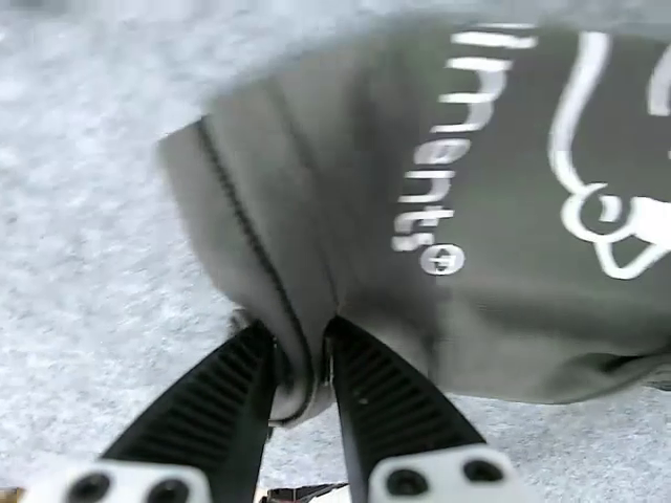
(1) please estimate depth for point 193,29
Roughly is fine.
Solution: about 128 mm
(2) how far is it point 91,430 to point 396,143
Roughly is fine.
Solution: about 194 mm
(3) What's the length of the vector from point 534,167 to point 336,58? Roughly is fine.
Solution: about 67 mm
(4) If I'm looking through this camera, how far away is point 396,143? Roughly is fine.
Solution: about 140 mm
(5) Judging from the image, how far is point 477,20 from point 651,23? Roughly is fine.
Solution: about 54 mm
(6) So is point 91,430 further from the camera than 100 mm, would you say? Yes or no?
Solution: yes
(7) From the camera, how far is point 651,23? Roughly is fine.
Solution: about 135 mm
(8) What distance separates point 534,167 from the camera? Roughly is fine.
Solution: about 143 mm
